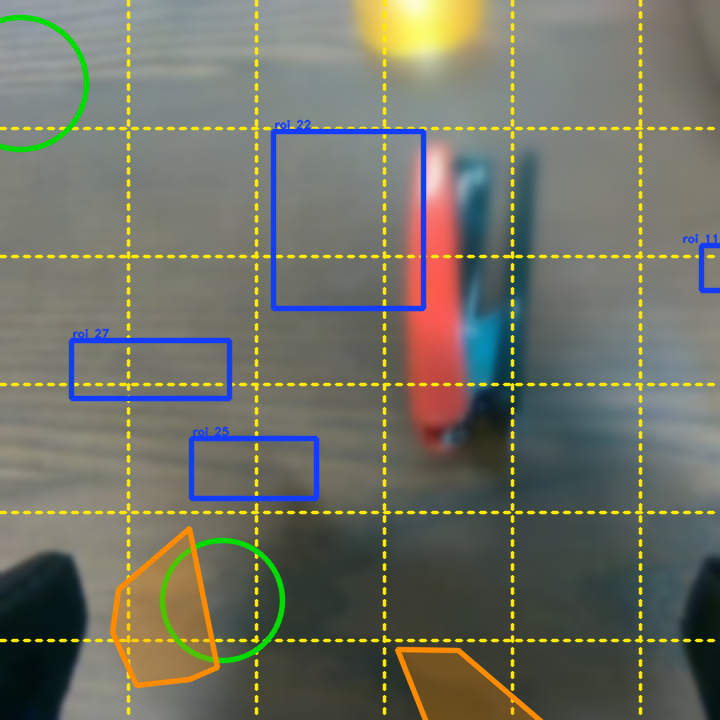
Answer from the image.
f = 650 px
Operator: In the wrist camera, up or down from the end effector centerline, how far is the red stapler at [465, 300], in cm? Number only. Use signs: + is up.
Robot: 0.4
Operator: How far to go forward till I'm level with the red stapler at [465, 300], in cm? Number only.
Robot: 10.8
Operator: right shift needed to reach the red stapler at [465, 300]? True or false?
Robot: True.
